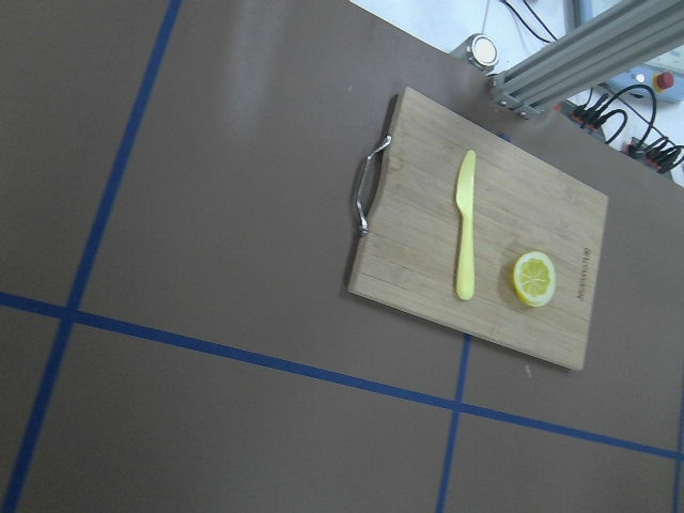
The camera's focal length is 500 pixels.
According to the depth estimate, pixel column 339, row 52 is 542mm from the camera.
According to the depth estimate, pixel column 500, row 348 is 591mm from the camera.
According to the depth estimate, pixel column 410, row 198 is 544mm from the camera.
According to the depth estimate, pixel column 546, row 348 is 604mm from the camera.
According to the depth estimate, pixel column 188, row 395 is 446mm from the camera.
